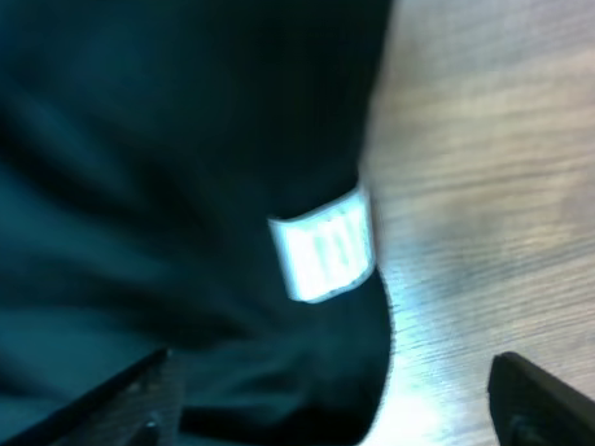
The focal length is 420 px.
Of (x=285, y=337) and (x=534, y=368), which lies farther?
(x=285, y=337)

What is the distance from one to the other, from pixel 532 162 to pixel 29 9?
0.17 meters

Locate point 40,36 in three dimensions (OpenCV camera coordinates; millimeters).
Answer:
(-76, -56, 131)

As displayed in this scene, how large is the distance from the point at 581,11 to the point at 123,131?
0.15m

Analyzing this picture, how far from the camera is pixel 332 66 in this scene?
12.9 centimetres

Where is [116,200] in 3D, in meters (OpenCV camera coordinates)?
(-0.063, -0.008, 0.152)

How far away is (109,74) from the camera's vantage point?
134 millimetres

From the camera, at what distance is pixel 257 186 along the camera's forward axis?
0.485 feet

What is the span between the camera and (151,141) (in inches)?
5.63

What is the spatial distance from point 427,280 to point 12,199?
0.15 m

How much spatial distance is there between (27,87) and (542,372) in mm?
161

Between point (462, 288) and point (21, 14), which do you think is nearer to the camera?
point (21, 14)

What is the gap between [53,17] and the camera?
129mm

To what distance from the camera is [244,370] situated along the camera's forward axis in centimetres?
18.4

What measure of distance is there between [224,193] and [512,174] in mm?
101

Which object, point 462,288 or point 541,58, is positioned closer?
point 541,58

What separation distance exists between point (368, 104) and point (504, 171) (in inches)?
2.12

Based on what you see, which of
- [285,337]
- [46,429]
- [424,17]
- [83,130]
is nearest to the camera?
[46,429]

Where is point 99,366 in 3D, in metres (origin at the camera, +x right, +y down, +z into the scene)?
(-0.083, 0.060, 0.184)

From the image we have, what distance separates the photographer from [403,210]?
14.9 centimetres

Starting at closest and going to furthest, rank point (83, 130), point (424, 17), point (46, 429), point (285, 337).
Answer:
1. point (46, 429)
2. point (424, 17)
3. point (83, 130)
4. point (285, 337)

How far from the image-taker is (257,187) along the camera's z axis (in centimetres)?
14.8

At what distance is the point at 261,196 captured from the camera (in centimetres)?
14.9
